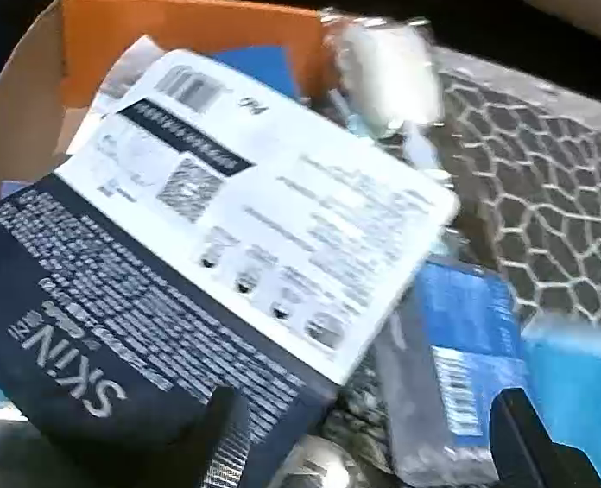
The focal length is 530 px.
What's the depth of the point at (578, 188) in this frame?
A: 0.423 m
B: 0.867 m
Answer:
A
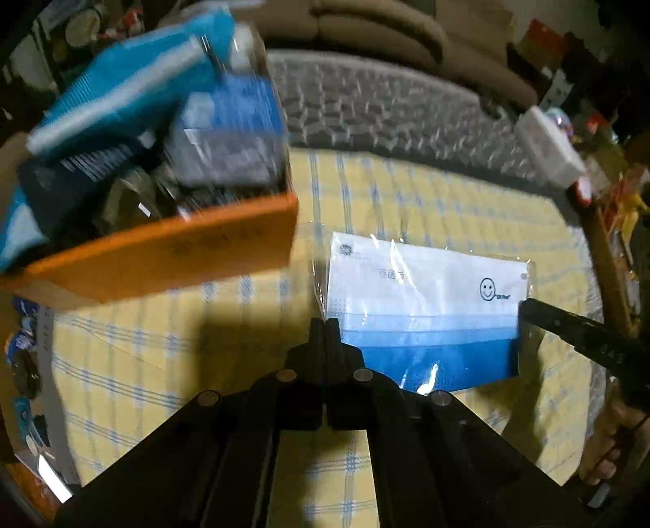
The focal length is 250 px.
What's the depth of the point at (471, 213) in this frame?
A: 0.264 m
B: 0.091 m
C: 0.130 m
D: 0.185 m
Answer:
A
